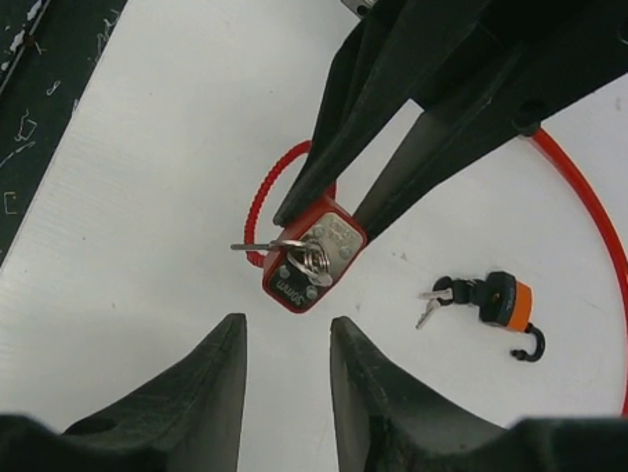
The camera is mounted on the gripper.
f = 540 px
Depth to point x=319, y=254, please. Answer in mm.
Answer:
160 mm.
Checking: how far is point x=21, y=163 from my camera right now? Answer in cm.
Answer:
32.9 cm.
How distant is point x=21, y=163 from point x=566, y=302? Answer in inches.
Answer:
19.1 in.
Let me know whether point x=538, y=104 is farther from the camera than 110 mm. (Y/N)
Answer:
Y.
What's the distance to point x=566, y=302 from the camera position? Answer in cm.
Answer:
53.1 cm.
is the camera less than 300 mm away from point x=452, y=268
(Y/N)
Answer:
N.
